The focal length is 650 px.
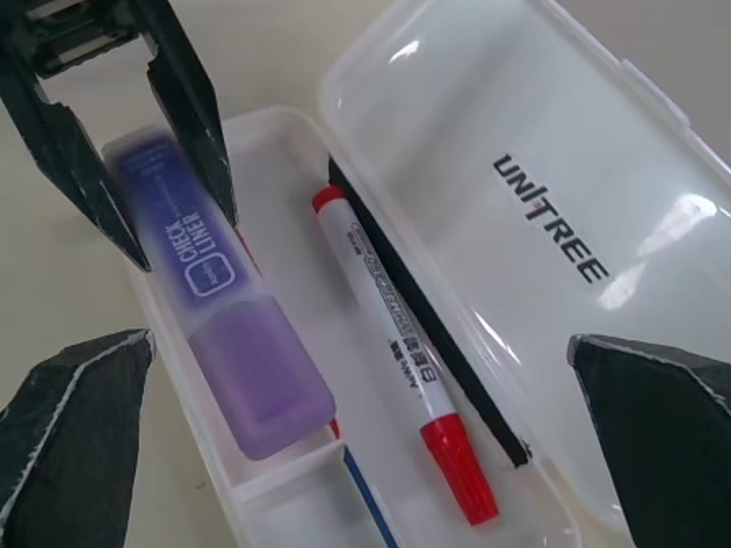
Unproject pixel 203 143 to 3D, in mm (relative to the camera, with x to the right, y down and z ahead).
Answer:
(-51, -41, 203)

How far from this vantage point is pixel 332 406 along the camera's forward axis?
0.635 feet

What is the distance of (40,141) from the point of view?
0.176m

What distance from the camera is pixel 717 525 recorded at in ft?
0.240

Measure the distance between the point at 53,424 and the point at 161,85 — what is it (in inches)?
5.97

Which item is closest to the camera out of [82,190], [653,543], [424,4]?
[653,543]

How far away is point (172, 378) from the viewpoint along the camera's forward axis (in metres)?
0.200

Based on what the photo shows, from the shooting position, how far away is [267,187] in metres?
0.252

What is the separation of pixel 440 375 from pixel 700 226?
0.088 meters

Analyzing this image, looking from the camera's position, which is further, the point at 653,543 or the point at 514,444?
the point at 514,444

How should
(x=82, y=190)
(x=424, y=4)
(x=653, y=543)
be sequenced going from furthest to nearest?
1. (x=424, y=4)
2. (x=82, y=190)
3. (x=653, y=543)

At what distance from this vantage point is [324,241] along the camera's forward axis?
0.243 meters

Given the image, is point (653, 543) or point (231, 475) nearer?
point (653, 543)

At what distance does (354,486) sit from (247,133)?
0.148m

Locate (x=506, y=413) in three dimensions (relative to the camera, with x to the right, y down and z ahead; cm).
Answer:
(4.5, 4.5, 21.1)

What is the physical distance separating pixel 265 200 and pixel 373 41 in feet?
0.252

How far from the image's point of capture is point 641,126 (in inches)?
7.82

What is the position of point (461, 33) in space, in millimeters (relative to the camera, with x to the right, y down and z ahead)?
(35, -86, 237)

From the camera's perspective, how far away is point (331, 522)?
0.189 meters

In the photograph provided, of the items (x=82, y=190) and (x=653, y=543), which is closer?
(x=653, y=543)

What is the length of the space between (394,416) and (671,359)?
13.6 centimetres

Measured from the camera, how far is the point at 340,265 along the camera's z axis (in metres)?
0.237

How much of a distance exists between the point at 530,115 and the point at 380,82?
0.066 metres
